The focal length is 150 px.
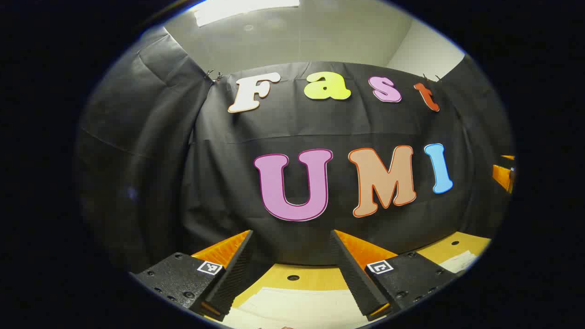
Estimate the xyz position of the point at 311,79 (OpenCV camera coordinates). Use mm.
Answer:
(106, -534, 696)

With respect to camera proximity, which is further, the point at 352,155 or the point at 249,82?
the point at 249,82

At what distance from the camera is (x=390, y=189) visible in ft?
1.579

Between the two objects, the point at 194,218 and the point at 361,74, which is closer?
the point at 194,218

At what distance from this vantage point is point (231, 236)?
1.849ft

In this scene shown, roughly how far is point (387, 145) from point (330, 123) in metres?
0.270

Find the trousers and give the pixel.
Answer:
(298,310)

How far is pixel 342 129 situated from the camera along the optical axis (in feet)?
1.905

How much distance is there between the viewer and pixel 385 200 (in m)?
0.479

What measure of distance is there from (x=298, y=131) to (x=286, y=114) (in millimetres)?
117

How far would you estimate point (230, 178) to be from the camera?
1.919 ft

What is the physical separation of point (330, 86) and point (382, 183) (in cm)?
59.4

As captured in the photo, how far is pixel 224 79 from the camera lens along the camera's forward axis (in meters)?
0.797

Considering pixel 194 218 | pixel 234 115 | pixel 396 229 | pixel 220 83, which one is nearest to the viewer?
pixel 396 229

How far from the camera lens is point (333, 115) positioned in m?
0.605

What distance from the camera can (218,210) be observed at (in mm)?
571

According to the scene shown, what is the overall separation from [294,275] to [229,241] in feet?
2.053

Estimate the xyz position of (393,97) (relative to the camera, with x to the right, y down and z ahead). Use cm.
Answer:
(54.8, -42.0, 59.5)
